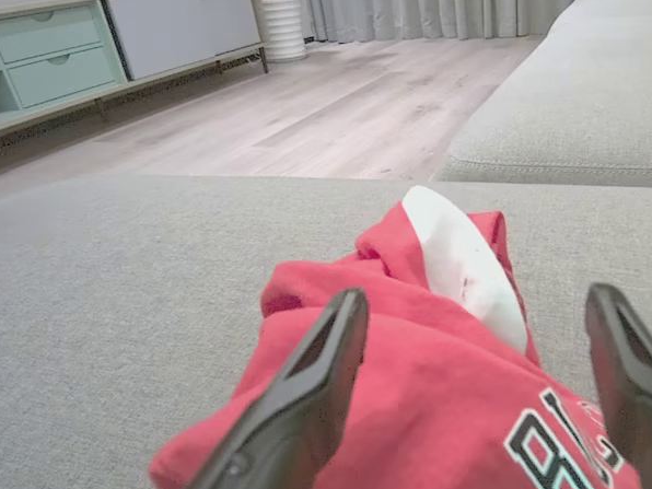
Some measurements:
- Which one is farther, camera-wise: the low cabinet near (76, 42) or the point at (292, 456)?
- the low cabinet near (76, 42)
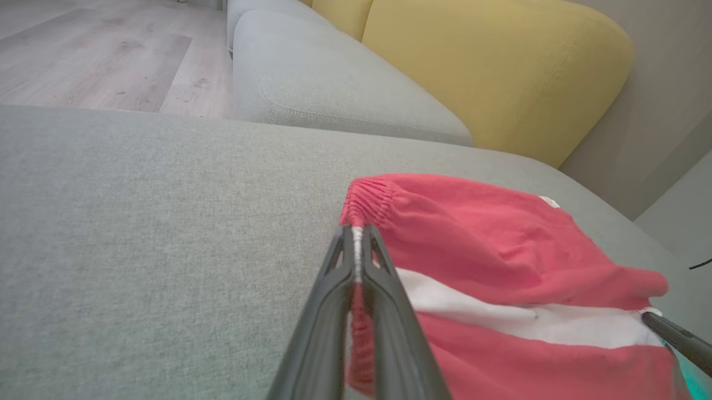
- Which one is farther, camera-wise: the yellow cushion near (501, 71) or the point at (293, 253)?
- the yellow cushion near (501, 71)
